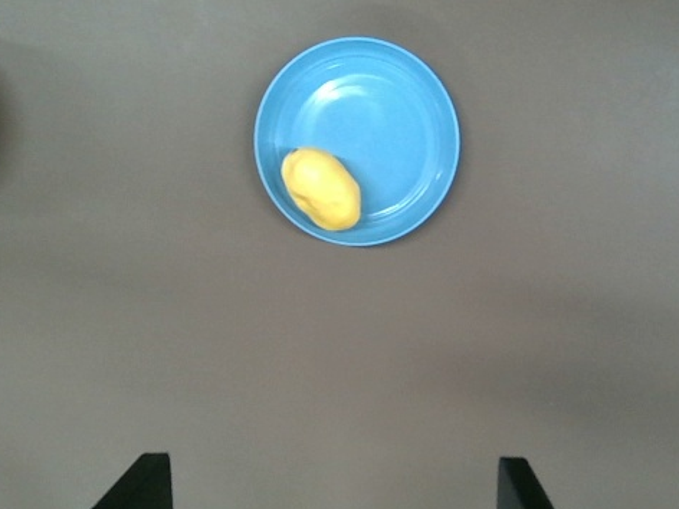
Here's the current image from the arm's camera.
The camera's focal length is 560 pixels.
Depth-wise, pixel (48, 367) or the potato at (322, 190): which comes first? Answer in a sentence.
Between pixel (48, 367) and the potato at (322, 190), the one that comes first in depth is the potato at (322, 190).
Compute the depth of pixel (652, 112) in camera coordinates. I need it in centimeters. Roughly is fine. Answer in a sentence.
The camera is separated from pixel (652, 112) by 53 cm.
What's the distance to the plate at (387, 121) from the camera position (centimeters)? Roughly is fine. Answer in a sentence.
From the viewpoint of this photo, the plate at (387, 121) is 56 cm away.
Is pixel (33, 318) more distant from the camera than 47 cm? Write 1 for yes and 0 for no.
1
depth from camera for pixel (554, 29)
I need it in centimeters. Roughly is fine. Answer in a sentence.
Pixel (554, 29) is at a depth of 52 cm.
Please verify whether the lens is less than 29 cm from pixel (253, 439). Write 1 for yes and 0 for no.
0
